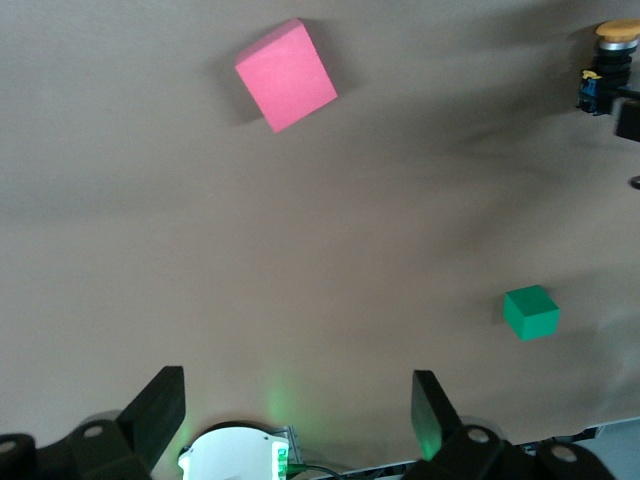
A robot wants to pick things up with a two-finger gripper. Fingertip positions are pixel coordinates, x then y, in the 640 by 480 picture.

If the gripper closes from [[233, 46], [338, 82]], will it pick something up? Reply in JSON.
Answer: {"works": true}

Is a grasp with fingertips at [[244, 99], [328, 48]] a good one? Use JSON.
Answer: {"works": true}

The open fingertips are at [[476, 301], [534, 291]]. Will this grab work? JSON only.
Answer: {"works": false, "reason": "slips"}

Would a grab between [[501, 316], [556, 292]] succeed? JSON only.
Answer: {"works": true}

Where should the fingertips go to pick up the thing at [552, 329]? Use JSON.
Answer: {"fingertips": [[504, 328], [554, 292]]}

